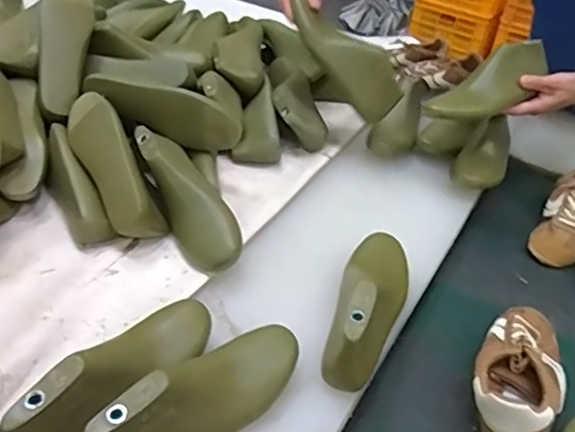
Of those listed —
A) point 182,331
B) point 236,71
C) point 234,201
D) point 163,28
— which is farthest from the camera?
point 163,28

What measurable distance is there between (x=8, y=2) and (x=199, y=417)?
1.107 meters

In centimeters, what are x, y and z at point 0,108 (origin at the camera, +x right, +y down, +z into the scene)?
(-37.3, -14.0, 76.7)

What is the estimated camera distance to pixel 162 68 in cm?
91.1

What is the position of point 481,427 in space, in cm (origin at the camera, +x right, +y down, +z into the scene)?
(21.2, 23.1, 64.5)

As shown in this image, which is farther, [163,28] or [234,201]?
[163,28]

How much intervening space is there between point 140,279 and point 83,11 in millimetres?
447

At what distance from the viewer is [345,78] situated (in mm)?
940

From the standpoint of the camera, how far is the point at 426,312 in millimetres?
790

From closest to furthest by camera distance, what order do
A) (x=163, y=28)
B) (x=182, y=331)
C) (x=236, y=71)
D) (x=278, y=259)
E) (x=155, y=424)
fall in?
1. (x=155, y=424)
2. (x=182, y=331)
3. (x=278, y=259)
4. (x=236, y=71)
5. (x=163, y=28)

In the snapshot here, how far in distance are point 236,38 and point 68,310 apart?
57.7cm

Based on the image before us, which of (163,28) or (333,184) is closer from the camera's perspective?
(333,184)

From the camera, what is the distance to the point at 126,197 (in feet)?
2.388

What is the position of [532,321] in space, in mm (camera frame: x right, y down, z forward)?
(312, 134, 751)

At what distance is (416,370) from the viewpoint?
705 millimetres

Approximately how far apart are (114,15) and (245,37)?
33.0 centimetres

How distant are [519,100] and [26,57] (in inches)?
29.78

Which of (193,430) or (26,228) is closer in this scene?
(193,430)

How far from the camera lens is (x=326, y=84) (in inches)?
44.02

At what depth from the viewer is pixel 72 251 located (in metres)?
0.754

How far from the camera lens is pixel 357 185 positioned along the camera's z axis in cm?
89.2

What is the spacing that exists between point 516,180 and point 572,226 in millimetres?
197

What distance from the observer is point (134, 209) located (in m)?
0.729
